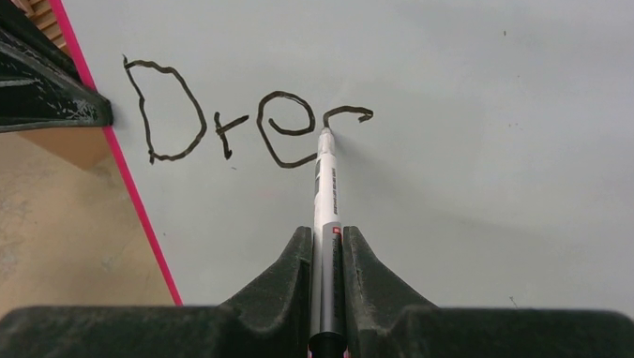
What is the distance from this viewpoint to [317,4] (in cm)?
18.2

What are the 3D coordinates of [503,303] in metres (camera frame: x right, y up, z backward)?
(0.124, -0.083, -0.262)

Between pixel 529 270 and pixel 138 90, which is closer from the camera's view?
pixel 138 90

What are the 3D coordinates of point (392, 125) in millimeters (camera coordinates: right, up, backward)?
(39, 27, -208)

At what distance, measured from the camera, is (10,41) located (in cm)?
19.8

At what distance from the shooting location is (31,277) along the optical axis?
1.336 feet

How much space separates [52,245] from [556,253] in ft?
1.48

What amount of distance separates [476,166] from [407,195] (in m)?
0.04

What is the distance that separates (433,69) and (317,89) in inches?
2.22

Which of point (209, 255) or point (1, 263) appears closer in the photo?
point (209, 255)

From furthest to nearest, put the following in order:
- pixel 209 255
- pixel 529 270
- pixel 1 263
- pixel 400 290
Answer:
pixel 1 263 → pixel 209 255 → pixel 529 270 → pixel 400 290

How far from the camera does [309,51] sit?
194 millimetres

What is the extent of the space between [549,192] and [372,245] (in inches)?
4.08

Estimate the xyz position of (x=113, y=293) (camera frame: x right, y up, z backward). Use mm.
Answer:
(-193, -109, -388)

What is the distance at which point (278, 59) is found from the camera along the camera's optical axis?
198mm

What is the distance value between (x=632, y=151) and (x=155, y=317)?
0.787ft

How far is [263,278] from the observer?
3.72 inches

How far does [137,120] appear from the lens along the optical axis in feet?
0.74

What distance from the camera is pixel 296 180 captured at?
0.23m

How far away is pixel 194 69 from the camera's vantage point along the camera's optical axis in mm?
206

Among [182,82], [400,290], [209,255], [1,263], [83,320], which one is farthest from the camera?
[1,263]

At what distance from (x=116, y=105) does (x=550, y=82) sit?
0.22 meters

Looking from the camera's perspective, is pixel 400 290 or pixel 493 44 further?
pixel 493 44
